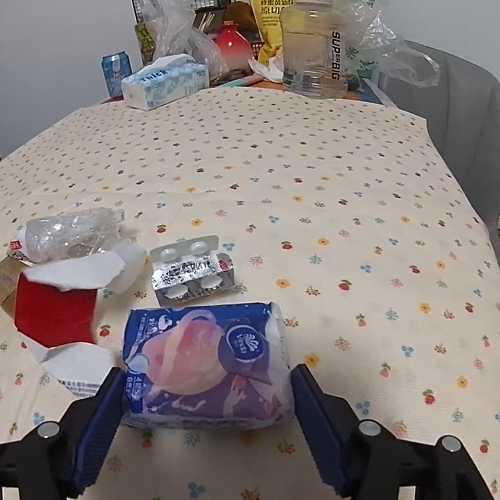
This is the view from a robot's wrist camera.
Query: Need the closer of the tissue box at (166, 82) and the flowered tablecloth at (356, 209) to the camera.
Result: the flowered tablecloth
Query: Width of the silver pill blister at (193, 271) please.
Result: 4.2 cm
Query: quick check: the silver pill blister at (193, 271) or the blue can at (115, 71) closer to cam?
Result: the silver pill blister
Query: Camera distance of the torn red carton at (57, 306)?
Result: 15.0 cm
